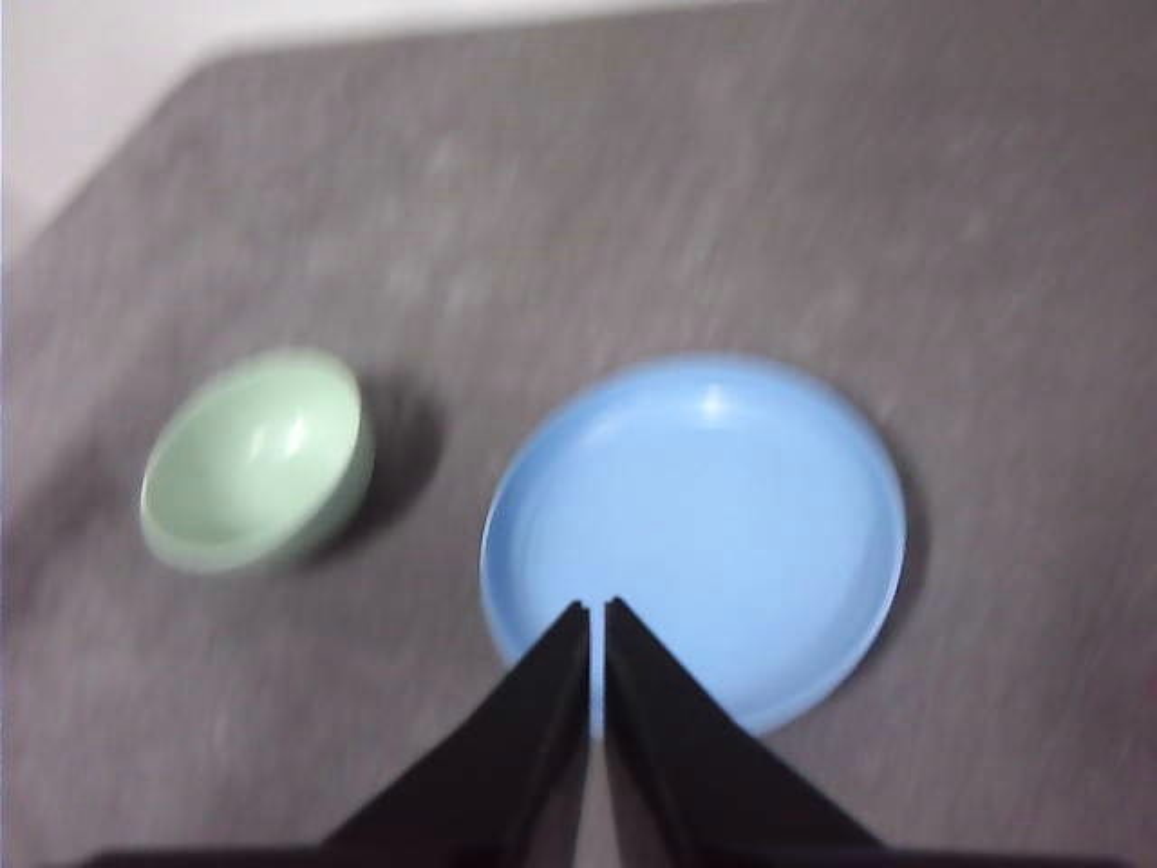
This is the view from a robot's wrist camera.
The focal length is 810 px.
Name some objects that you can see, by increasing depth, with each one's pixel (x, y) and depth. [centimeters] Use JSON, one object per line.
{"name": "blue plate", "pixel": [745, 510], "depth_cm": 40.5}
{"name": "green bowl", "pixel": [272, 456], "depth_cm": 51.1}

